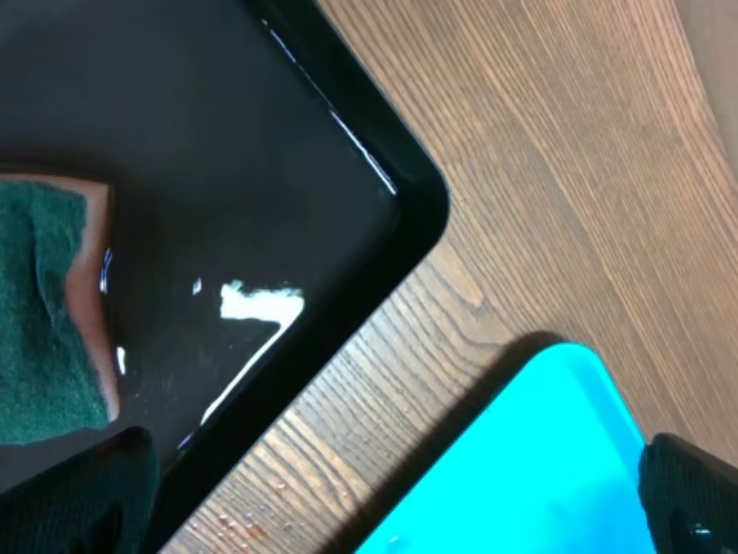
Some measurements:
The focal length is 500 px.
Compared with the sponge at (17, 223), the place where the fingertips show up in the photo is lower.
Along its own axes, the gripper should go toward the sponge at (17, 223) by 12.4 centimeters to the left and 1.7 centimeters up.
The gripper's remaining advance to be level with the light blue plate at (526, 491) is 16.5 centimeters.
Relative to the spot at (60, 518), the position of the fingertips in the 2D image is higher.
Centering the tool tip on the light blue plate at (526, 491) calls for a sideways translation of 8.5 centimeters to the right.
